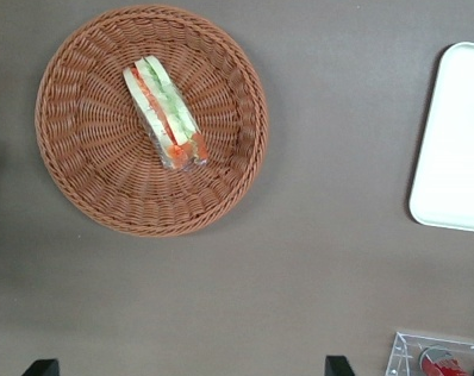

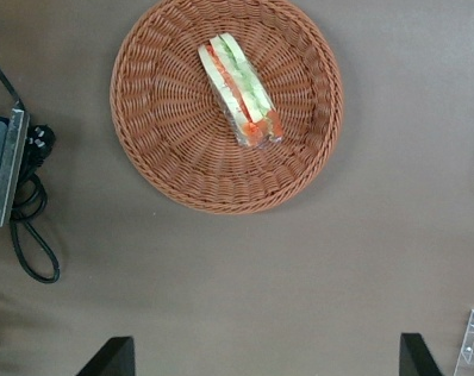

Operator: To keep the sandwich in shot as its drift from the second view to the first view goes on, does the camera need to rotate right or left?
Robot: Left.
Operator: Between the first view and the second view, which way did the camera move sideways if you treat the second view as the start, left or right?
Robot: Right.
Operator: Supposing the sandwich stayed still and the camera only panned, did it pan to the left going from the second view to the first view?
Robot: No.
